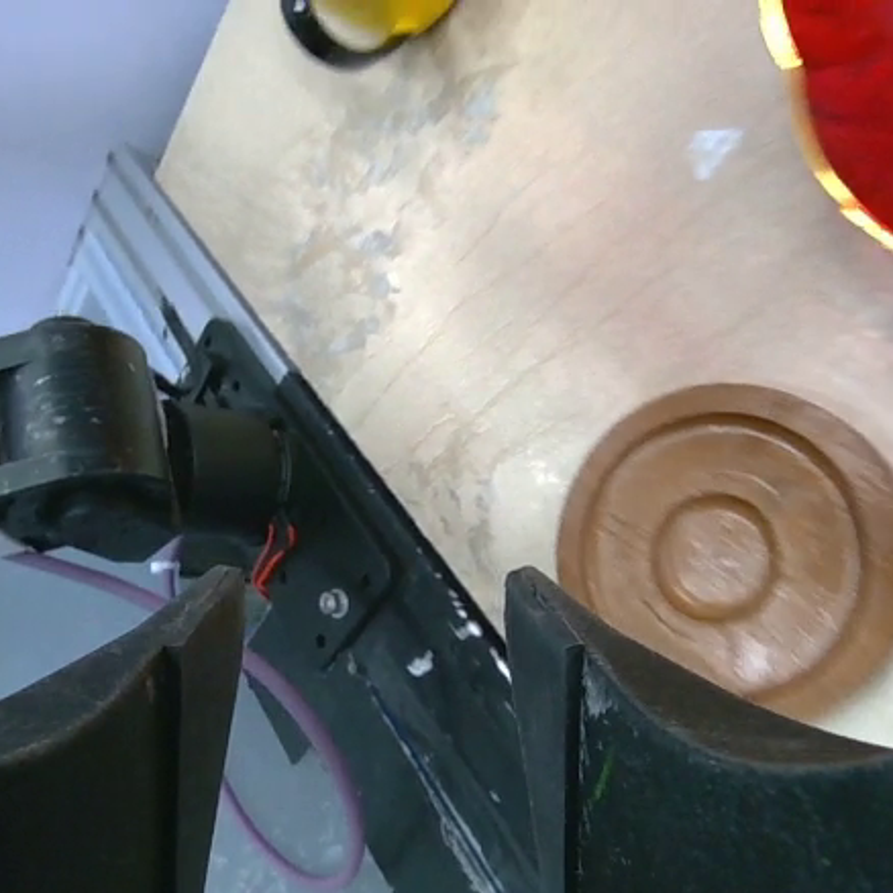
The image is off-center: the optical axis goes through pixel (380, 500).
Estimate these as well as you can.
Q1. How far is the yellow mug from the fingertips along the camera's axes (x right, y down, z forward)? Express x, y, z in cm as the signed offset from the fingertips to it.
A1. (-1.3, -21.7, 19.1)

